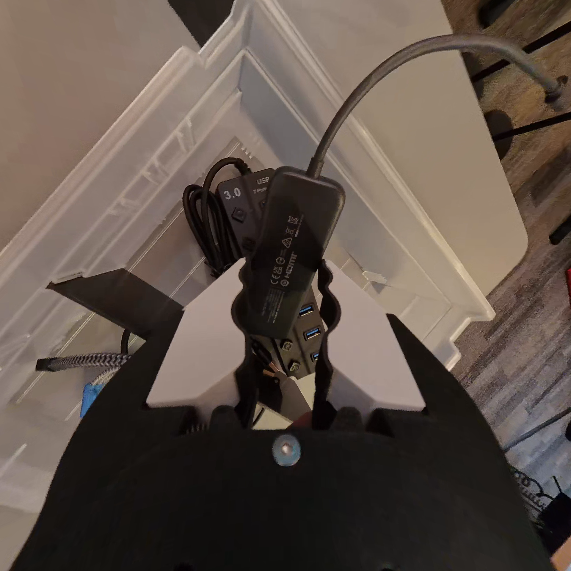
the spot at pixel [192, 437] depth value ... 5.2 cm
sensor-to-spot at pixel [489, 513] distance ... 4.5 cm
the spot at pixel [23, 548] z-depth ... 4.0 cm
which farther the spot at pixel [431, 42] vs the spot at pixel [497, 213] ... the spot at pixel [497, 213]
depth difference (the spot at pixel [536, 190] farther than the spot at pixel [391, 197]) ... 124.2 cm
